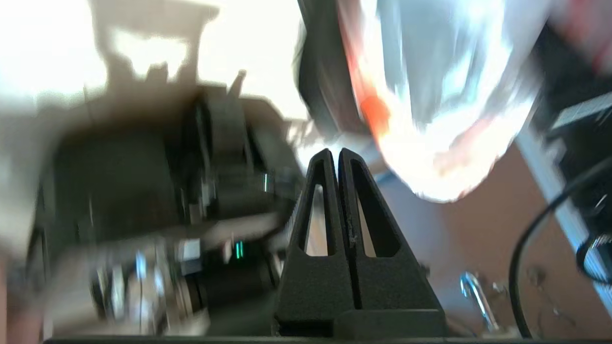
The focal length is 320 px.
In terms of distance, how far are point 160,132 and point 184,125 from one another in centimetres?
4.3

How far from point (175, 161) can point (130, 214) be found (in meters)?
0.12

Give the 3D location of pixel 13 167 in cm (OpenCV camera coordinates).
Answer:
(-52.3, -0.9, 57.4)

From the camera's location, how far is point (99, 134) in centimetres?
55.7

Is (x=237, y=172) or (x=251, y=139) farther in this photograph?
(x=251, y=139)

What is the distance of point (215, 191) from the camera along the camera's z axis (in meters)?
0.46

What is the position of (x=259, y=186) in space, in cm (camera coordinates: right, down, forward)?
(-7.1, 2.2, 49.5)

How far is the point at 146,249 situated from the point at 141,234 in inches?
0.93

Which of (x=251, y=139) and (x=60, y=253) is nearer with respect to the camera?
(x=60, y=253)

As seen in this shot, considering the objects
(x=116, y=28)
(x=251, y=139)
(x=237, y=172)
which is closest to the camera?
(x=116, y=28)

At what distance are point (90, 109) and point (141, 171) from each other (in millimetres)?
137

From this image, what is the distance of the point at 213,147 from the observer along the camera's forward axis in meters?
0.52

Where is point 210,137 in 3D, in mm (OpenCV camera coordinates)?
(-153, -56, 520)

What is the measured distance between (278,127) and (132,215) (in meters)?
0.39

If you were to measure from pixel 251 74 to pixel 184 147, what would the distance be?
17.3cm

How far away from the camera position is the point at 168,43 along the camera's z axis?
0.44 metres

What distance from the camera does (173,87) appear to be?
20.48 inches

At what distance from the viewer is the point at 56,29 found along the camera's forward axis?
376 millimetres

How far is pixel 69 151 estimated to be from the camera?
20.24 inches

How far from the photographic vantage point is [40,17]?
36.0cm

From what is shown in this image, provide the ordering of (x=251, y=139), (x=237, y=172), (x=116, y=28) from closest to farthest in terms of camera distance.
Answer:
(x=116, y=28) < (x=237, y=172) < (x=251, y=139)

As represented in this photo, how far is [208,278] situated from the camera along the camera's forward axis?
51.9cm

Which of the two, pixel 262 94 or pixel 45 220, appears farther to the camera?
pixel 262 94
